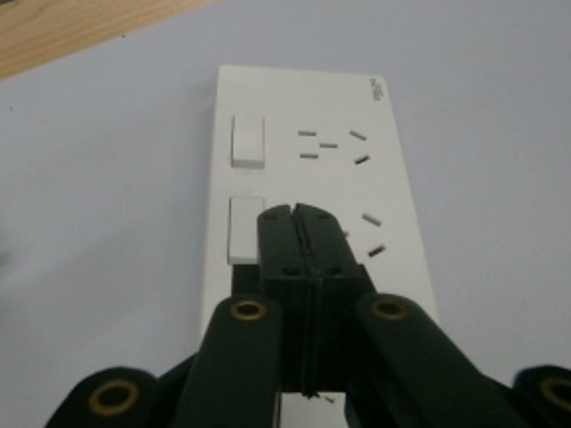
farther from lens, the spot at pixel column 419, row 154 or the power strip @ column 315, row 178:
The spot at pixel column 419, row 154
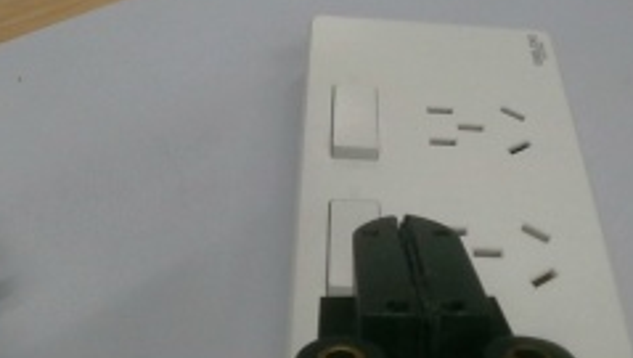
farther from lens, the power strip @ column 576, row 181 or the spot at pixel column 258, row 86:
The spot at pixel column 258, row 86
